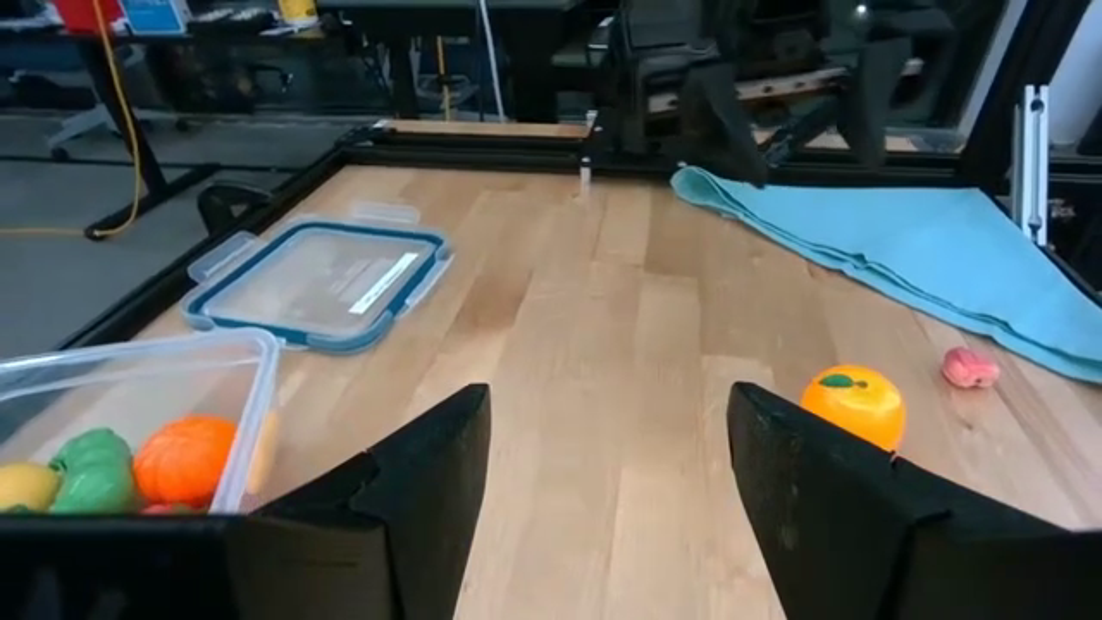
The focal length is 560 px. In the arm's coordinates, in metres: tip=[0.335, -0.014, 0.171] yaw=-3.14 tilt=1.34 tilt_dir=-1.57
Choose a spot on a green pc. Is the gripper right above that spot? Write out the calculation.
Green pc: pixel (90, 465)
Spot straight below the gripper: below the image
Offset right in the image ≈ -0.242 m
Offset up in the image ≈ 0.105 m
Image right, in the arm's axes = (cos(yaw), sin(yaw)) = (cos(-3.14), sin(-3.14)) = (-1.000, -0.002)
Image up, in the arm's axes = (-sin(yaw), cos(yaw)) = (0.002, -1.000)
Move = offset right × image right + offset up × image up = -0.242 × (-1.000, -0.002) + 0.105 × (0.002, -1.000) = (0.242, -0.105) m
New position = tip + move = (0.335, -0.014) + (0.242, -0.105) = (0.577, -0.119) m
Distance to move = √(0.242² + (-0.105)²) = 0.264 m
Lined up (within 0.02 m)? 0.264 ≥ 0.02, so no
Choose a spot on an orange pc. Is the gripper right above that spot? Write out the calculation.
Orange pc: pixel (186, 464)
Spot straight below the gripper: below the image
Offset right in the image ≈ -0.203 m
Offset up in the image ≈ 0.115 m
Image right, in the arm's axes = (cos(yaw), sin(yaw)) = (cos(-3.14), sin(-3.14)) = (-1.000, -0.002)
Image up, in the arm's axes = (-sin(yaw), cos(yaw)) = (0.002, -1.000)
Move = offset right × image right + offset up × image up = -0.203 × (-1.000, -0.002) + 0.115 × (0.002, -1.000) = (0.203, -0.115) m
New position = tip + move = (0.335, -0.014) + (0.203, -0.115) = (0.538, -0.129) m
Distance to move = √(0.203² + (-0.115)²) = 0.233 m
Lined up (within 0.02 m)? 0.233 ≥ 0.02, so no
